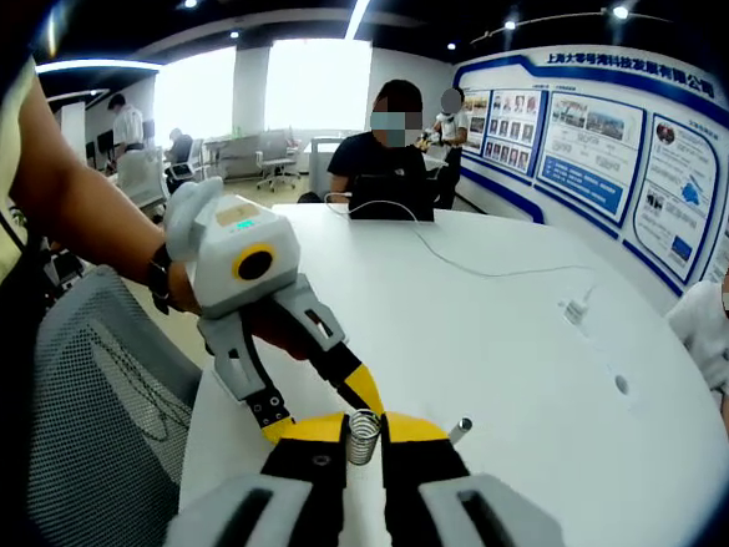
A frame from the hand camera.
Q1. Determine the additional camera distance of the point at (446,236) over the pin near (460,429).
A1. 45 centimeters

Q2. between the point at (272,238) and the point at (506,151) which is further from camera
A2. the point at (506,151)

Q3. For this image, is the camera closer to the point at (373,95) or not, when compared with the point at (567,339)?
A3. nope

Q4. How far is the point at (487,172) from me, looking through this camera?
A4. 320 centimeters

Q5. Find the depth of the point at (445,162).
A5. 214 centimeters

Q6. In the actual world, the point at (487,172) is how far from the pin near (460,429)?
A6. 378 centimeters

